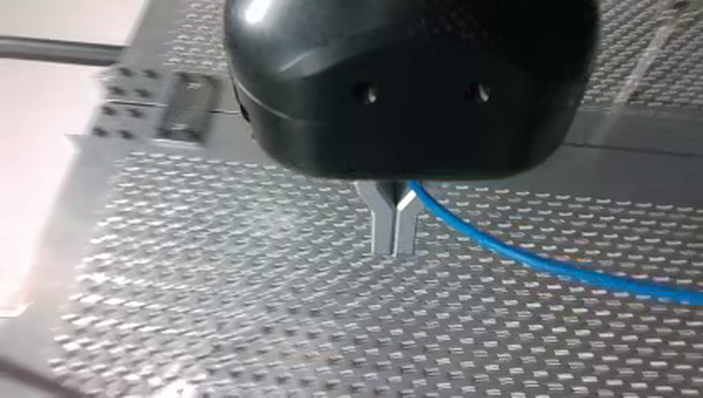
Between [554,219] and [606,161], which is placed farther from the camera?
[606,161]

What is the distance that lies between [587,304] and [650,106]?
267 mm

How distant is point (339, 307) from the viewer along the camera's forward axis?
44.7cm

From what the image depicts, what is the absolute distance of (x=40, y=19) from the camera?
0.673 m

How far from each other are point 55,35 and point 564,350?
706mm

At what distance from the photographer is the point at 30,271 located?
466 millimetres

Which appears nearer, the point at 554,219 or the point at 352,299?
the point at 352,299

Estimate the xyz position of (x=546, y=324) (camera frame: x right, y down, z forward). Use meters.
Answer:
(0.165, 0.095, 0.441)

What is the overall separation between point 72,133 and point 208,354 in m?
0.316

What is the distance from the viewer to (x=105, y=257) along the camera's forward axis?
1.549ft

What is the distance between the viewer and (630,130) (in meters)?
0.554

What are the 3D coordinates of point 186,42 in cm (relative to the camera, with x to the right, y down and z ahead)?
(-20.9, -21.1, 61.8)

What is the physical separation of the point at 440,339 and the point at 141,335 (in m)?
0.257

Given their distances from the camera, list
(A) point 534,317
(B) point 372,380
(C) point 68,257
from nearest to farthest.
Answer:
(B) point 372,380 < (A) point 534,317 < (C) point 68,257

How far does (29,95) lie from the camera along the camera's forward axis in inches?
23.63

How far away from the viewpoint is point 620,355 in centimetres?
42.6

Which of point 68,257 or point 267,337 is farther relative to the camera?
point 68,257

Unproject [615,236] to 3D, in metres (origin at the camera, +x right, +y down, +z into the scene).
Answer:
(0.248, 0.021, 0.486)

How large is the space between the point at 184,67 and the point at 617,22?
54.2cm

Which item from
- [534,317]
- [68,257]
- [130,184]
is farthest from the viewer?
[130,184]

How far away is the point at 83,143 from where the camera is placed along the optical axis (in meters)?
0.538

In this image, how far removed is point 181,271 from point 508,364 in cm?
30.0

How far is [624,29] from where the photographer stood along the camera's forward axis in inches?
25.12
